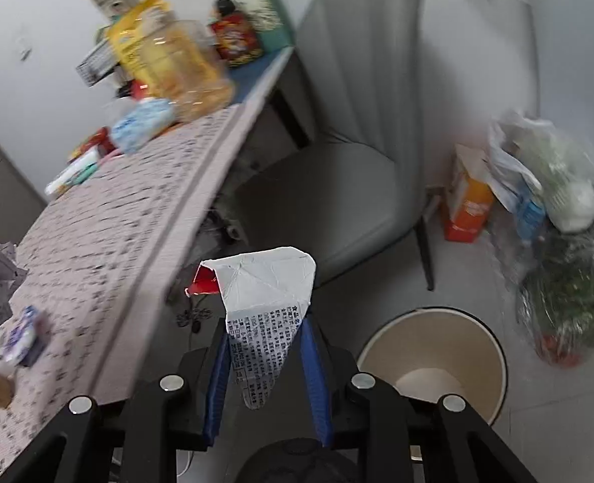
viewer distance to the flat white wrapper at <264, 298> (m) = 0.114
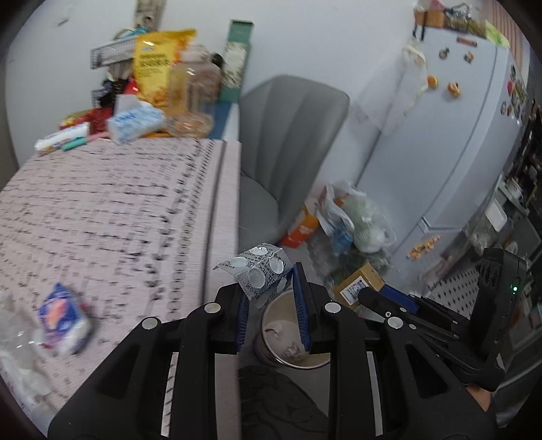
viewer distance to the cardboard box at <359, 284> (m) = 0.186
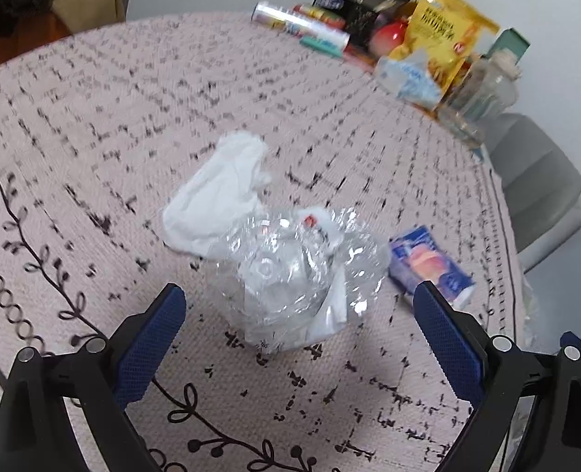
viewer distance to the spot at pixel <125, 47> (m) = 0.255
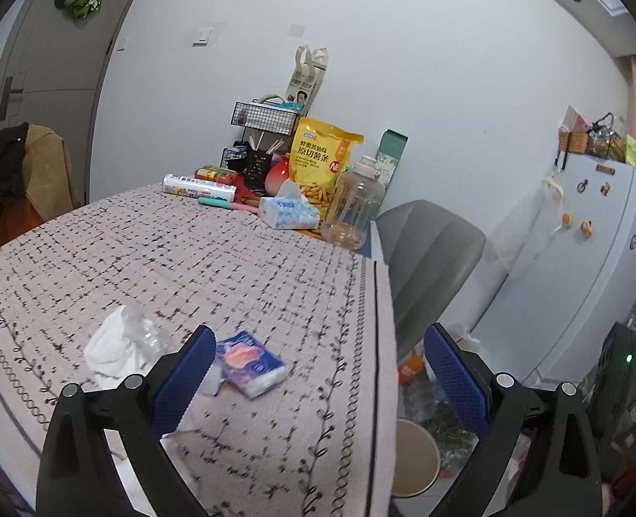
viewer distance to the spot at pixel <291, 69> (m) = 0.894
